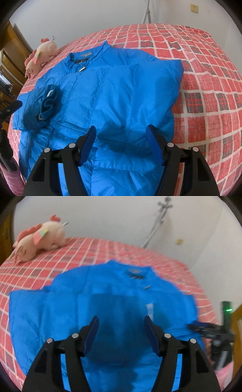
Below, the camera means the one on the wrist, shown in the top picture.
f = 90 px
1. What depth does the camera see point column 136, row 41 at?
About 261 mm
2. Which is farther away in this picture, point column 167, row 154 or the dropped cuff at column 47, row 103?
The dropped cuff at column 47, row 103
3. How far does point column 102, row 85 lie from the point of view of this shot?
About 164 mm
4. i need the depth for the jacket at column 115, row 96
About 149 mm
